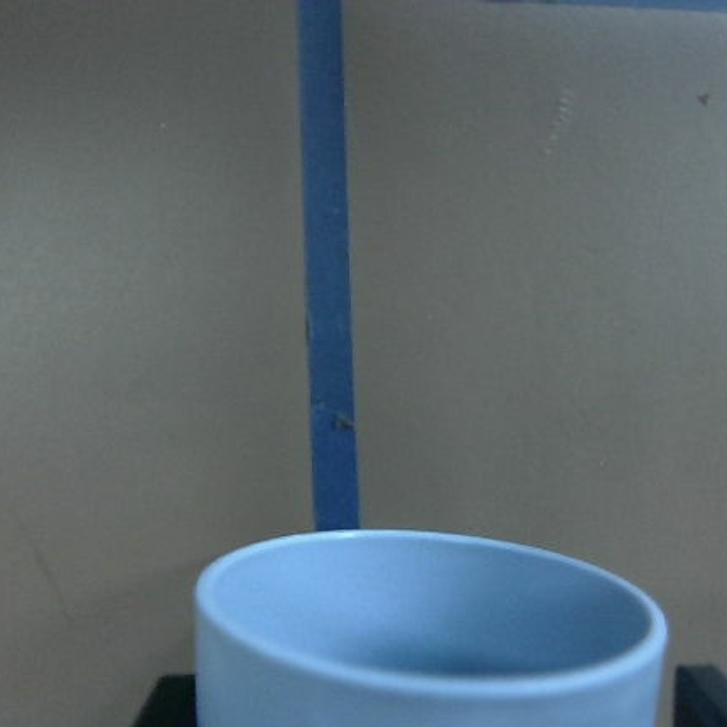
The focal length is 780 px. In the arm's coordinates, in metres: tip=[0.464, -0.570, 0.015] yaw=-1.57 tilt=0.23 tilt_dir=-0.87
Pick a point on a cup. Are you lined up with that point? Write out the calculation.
Cup: pixel (388, 690)
Spot straight below the gripper: (432, 689)
Gap right in the picture: about -0.018 m
Gap up in the picture: about 0.015 m
Picture right, in the arm's axes = (cos(yaw), sin(yaw)) = (cos(-1.57), sin(-1.57)) = (0.001, -1.000)
Picture up, in the arm's axes = (-sin(yaw), cos(yaw)) = (1.000, 0.001)
Move = gap right * picture right + gap up * picture up = -0.018 * (0.001, -1.000) + 0.015 * (1.000, 0.001) = (0.015, 0.018) m
New position = tip + move = (0.464, -0.570) + (0.015, 0.018) = (0.479, -0.552) m
Distance to move = sqrt(0.015^2 + 0.018^2) = 0.023 m
Lined up (within 0.02 m)? 0.023 >= 0.02, so no
